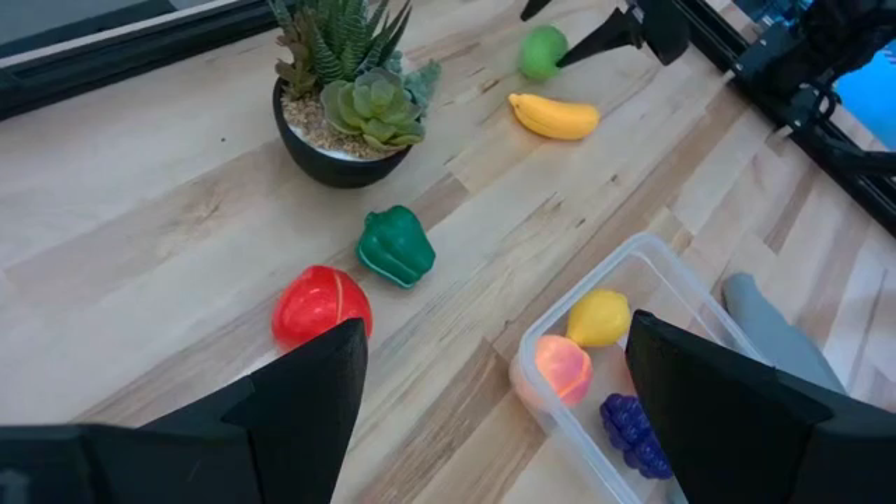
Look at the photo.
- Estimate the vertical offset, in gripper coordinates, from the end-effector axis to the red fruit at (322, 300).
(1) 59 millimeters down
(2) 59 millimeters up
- 1
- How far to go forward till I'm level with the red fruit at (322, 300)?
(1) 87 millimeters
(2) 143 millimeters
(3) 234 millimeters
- 2
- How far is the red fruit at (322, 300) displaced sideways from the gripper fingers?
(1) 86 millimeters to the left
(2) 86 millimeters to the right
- 1
